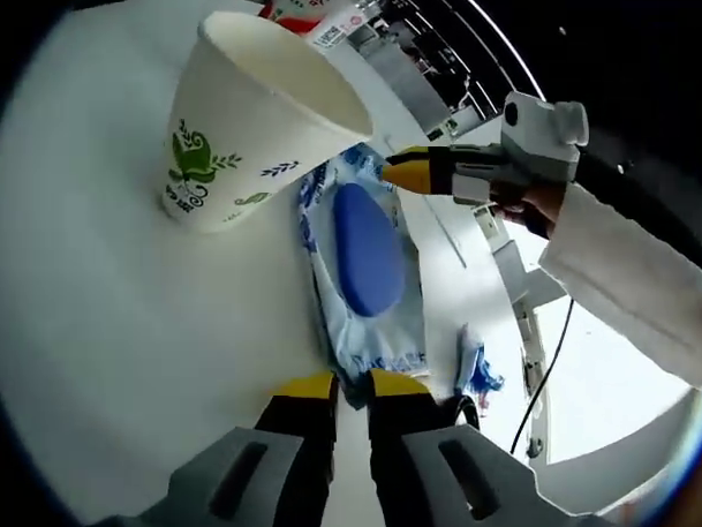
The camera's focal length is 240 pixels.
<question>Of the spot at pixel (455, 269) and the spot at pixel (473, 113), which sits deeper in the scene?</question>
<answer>That's the spot at pixel (473, 113).</answer>
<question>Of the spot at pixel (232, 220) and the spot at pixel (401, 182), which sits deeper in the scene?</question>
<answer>That's the spot at pixel (401, 182).</answer>
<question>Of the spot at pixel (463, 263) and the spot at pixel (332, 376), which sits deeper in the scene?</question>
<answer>That's the spot at pixel (463, 263).</answer>
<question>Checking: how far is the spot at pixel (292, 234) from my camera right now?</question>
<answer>That's 5.6 inches.</answer>
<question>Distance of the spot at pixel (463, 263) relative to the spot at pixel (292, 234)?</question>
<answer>Around 16.1 inches, point to point.</answer>
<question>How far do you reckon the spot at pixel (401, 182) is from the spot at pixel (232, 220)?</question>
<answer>About 6.1 inches, straight-line.</answer>
